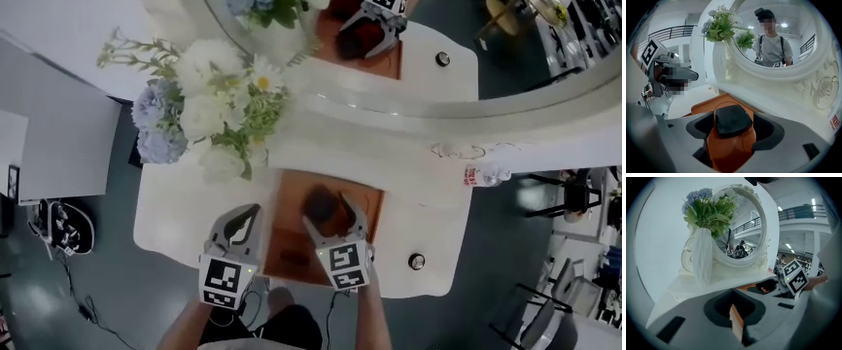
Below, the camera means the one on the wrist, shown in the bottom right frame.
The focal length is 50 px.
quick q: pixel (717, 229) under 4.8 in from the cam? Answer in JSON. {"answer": false}
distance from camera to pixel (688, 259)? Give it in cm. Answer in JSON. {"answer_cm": 20.1}
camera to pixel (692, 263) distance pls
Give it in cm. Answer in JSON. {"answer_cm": 13.8}
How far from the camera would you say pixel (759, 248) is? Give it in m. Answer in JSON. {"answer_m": 0.384}
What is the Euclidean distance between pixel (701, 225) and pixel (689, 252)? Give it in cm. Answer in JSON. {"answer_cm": 14.4}
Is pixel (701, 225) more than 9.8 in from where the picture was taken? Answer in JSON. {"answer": false}
